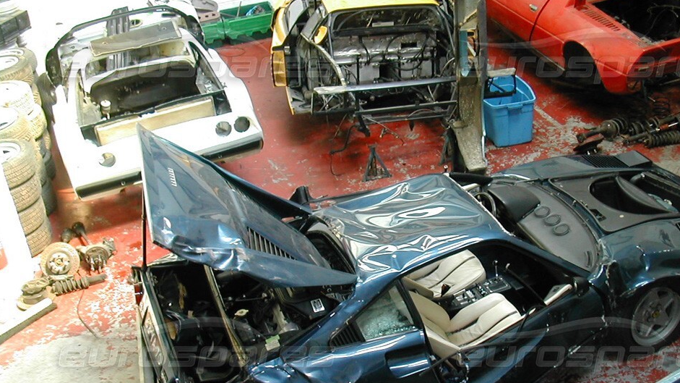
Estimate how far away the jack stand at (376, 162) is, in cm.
657.4
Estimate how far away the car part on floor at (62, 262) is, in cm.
548.0
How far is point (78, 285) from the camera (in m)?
5.45
